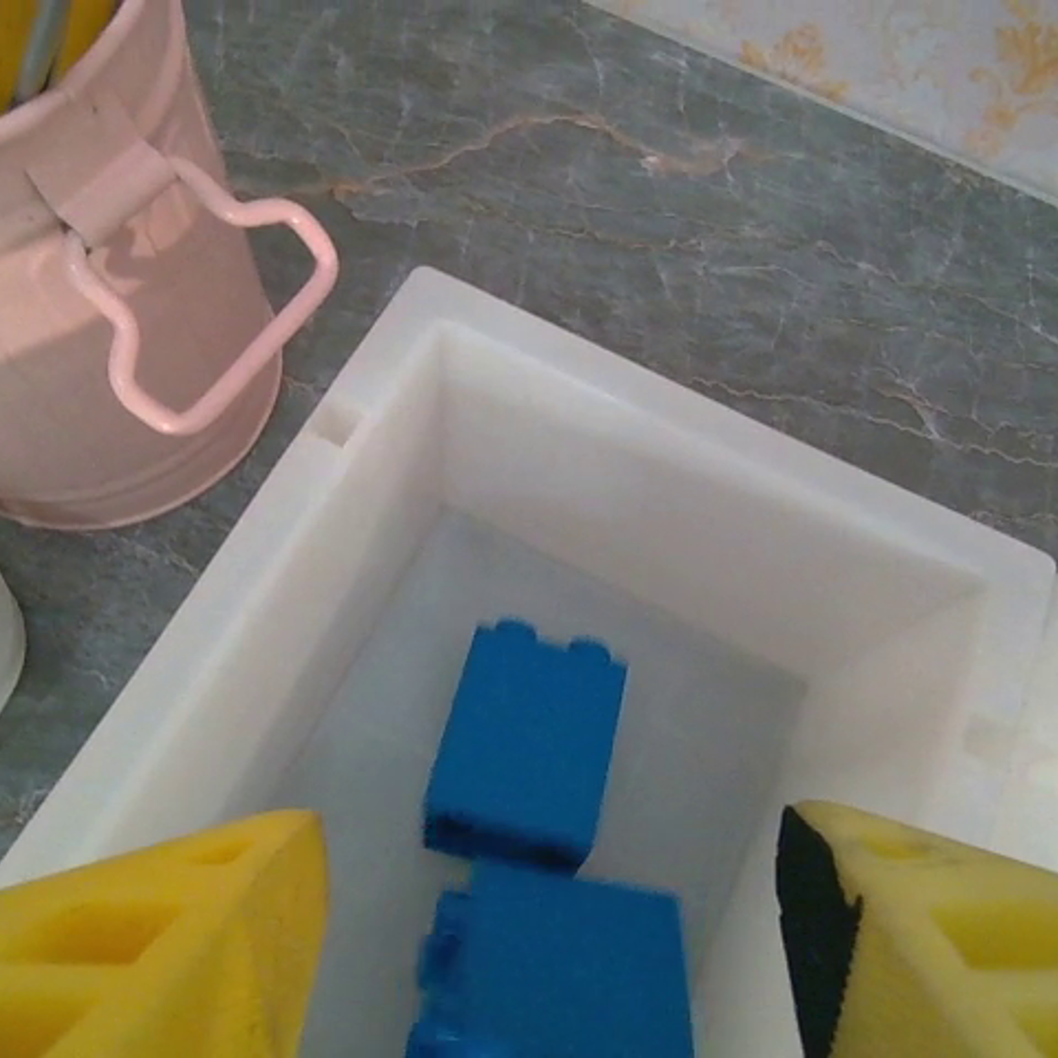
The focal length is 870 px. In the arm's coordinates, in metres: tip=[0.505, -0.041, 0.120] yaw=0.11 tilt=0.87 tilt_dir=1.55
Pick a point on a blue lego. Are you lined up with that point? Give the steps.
Blue lego: at (501, 953)
Going straight down, the gripper lands at: (491, 872)
Error right in the picture ≈ 0.001 m
Error up in the picture ≈ -0.012 m
Picture right, in the arm's axes = (cos(yaw), sin(yaw)) = (cos(0.11), sin(0.11)) = (0.994, 0.110)
Picture up, in the arm's axes = (-sin(yaw), cos(yaw)) = (-0.110, 0.994)
Move = error right × picture right + error up × picture up = 0.001 × (0.994, 0.110) + (-0.012) × (-0.110, 0.994) = (0.002, -0.012) m
New position = tip + move = (0.505, -0.041) + (0.002, -0.012) = (0.507, -0.053) m
Length of the move = √(0.002² + (-0.012)²) = 0.012 m
Lined up (within 0.02 m)? 0.012 < 0.02, so yes
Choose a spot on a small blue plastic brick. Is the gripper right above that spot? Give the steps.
Small blue plastic brick: at (514, 792)
Going straight down, the gripper lands at: (491, 872)
Error right in the picture ≈ 0.005 m
Error up in the picture ≈ 0.015 m
Picture right, in the arm's axes = (cos(yaw), sin(yaw)) = (cos(0.11), sin(0.11)) = (0.994, 0.110)
Picture up, in the arm's axes = (-sin(yaw), cos(yaw)) = (-0.110, 0.994)
Move = error right × picture right + error up × picture up = 0.005 × (0.994, 0.110) + 0.015 × (-0.110, 0.994) = (0.003, 0.015) m
New position = tip + move = (0.505, -0.041) + (0.003, 0.015) = (0.508, -0.026) m
Length of the move = √(0.003² + 0.015²) = 0.015 m
Lined up (within 0.02 m)? 0.015 < 0.02, so yes
